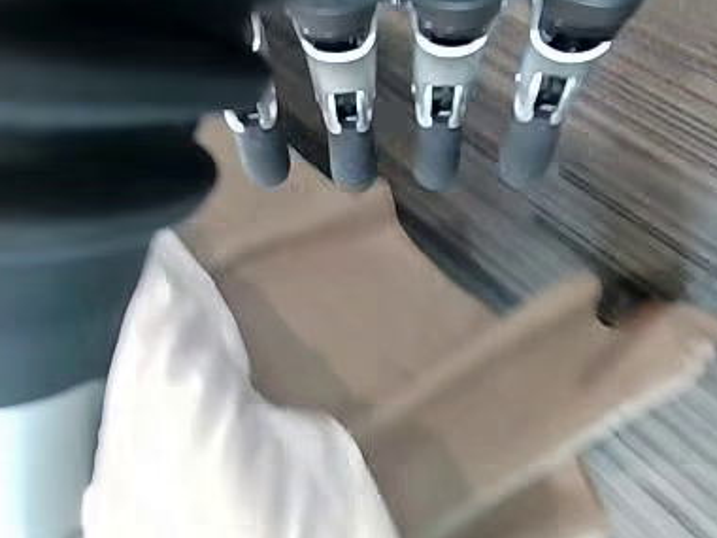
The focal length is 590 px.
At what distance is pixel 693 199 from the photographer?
637mm

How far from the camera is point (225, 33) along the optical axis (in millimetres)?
63

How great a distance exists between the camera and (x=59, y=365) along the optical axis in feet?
0.254

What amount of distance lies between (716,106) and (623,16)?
597mm

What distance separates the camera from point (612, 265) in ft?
2.341

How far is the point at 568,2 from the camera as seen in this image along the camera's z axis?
9.5 centimetres

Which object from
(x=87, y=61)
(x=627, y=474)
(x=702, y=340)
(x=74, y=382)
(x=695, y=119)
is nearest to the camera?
(x=87, y=61)

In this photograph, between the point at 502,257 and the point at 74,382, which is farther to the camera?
the point at 502,257

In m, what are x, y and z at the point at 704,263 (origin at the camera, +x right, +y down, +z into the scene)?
(0.371, -0.006, 0.648)

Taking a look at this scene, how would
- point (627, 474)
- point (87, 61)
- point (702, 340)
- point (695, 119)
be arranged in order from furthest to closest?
point (627, 474), point (695, 119), point (702, 340), point (87, 61)

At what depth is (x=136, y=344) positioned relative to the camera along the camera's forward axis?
1.287 feet

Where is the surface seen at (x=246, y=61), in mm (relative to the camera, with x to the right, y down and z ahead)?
(-12, -23, 66)

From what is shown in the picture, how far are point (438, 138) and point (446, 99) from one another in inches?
0.62

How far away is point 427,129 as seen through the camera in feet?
0.528

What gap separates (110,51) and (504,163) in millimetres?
126

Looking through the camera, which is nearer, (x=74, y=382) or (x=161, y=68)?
(x=161, y=68)

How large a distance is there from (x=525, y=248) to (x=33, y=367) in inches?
29.69

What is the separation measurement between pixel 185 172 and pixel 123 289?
1.9 cm

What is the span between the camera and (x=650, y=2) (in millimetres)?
610

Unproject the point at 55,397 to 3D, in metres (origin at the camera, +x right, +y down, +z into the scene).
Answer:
(-0.043, 0.018, 0.085)

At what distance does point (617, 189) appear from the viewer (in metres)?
0.685

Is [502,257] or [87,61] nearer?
[87,61]
